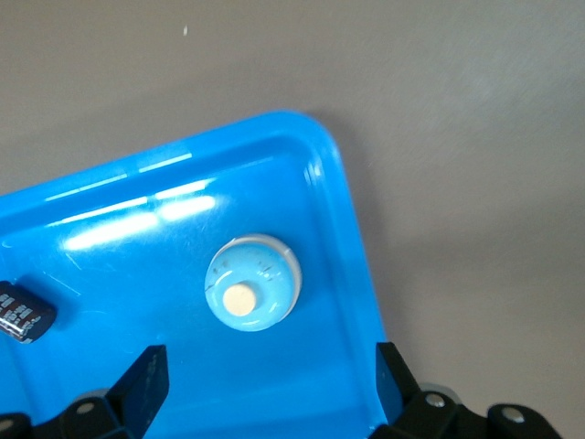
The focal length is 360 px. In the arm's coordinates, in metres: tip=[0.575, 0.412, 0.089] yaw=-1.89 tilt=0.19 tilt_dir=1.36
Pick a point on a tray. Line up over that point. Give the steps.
Tray: pixel (114, 241)
Where the gripper would land: (296, 298)
Error right in the picture ≈ -0.139 m
Error up in the picture ≈ 0.032 m
Picture right, in the arm's axes = (cos(yaw), sin(yaw)) = (cos(-1.89), sin(-1.89)) = (-0.314, -0.949)
Picture up, in the arm's axes = (-sin(yaw), cos(yaw)) = (0.949, -0.314)
Move = error right × picture right + error up × picture up = -0.139 × (-0.314, -0.949) + 0.032 × (0.949, -0.314) = (0.074, 0.122) m
New position = tip + move = (0.575, 0.412) + (0.074, 0.122) = (0.649, 0.534) m
Distance to move = √(0.074² + 0.122²) = 0.143 m
Lined up to begin with (within 0.02 m)? 0.143 ≥ 0.02, so no
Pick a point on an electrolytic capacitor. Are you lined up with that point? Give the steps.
Electrolytic capacitor: pixel (27, 315)
Where the gripper would land: (296, 298)
Error right in the picture ≈ -0.200 m
Error up in the picture ≈ -0.021 m
Picture right, in the arm's axes = (cos(yaw), sin(yaw)) = (cos(-1.89), sin(-1.89)) = (-0.314, -0.949)
Picture up, in the arm's axes = (-sin(yaw), cos(yaw)) = (0.949, -0.314)
Move = error right × picture right + error up × picture up = -0.200 × (-0.314, -0.949) + (-0.021) × (0.949, -0.314) = (0.043, 0.196) m
New position = tip + move = (0.575, 0.412) + (0.043, 0.196) = (0.618, 0.608) m
Distance to move = √(0.043² + 0.196²) = 0.201 m
Lined up (within 0.02 m)? 0.201 ≥ 0.02, so no
